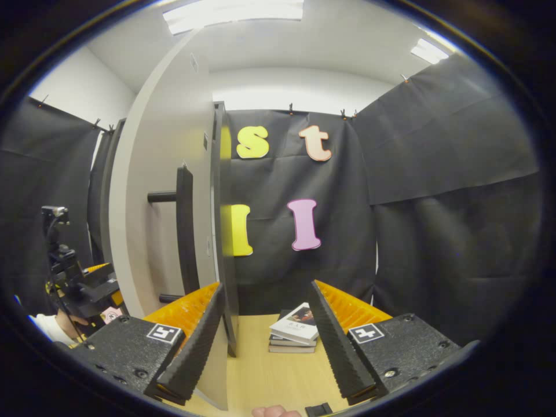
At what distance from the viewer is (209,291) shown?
120 millimetres

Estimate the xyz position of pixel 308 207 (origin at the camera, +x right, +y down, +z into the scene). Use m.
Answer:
(0.163, -0.005, 0.963)

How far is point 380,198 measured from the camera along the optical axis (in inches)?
34.75

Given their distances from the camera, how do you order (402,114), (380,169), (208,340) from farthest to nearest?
(380,169) > (402,114) > (208,340)

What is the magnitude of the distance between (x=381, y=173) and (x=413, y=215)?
30.9 cm

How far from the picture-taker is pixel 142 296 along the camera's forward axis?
0.287ft

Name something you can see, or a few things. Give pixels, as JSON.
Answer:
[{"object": "wooden table", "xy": [264, 370]}, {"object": "door", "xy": [157, 174]}]

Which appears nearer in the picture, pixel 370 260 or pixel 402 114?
pixel 402 114

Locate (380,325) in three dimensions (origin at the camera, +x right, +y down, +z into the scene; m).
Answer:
(0.051, 0.063, 0.063)

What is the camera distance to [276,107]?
3.482 feet

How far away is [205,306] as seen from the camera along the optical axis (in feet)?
0.326

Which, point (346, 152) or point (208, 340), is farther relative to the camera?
point (346, 152)

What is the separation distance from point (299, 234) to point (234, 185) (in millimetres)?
455

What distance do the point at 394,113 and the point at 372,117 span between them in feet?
0.567

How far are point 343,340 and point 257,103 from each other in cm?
132.8

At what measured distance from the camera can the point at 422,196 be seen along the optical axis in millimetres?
628

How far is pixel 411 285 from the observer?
650 millimetres

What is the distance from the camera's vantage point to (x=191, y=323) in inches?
2.98
